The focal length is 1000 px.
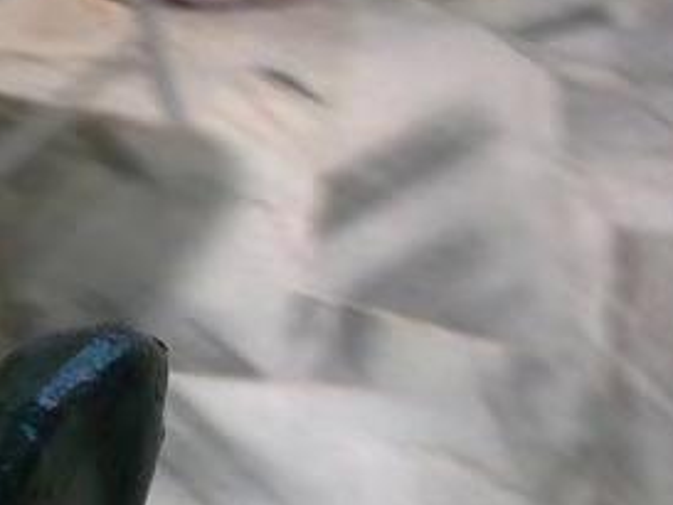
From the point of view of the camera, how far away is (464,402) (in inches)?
40.04

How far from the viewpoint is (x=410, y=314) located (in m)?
1.104

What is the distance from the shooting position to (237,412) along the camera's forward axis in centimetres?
98.9

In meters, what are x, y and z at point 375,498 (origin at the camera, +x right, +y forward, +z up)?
(0.038, 0.927, -0.232)

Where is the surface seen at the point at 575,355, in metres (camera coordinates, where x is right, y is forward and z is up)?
(0.262, 1.074, -0.113)

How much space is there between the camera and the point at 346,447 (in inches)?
38.08

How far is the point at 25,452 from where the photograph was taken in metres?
0.071

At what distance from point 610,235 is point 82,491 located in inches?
47.39

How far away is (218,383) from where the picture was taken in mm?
1016

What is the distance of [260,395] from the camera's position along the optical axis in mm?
1006

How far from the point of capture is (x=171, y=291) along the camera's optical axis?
1.106 metres

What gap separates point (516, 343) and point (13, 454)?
104.1cm

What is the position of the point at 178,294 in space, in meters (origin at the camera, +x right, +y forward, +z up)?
(-0.171, 1.103, -0.047)

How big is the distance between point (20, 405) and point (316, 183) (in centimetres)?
118.7

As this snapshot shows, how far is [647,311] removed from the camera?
113.4 centimetres
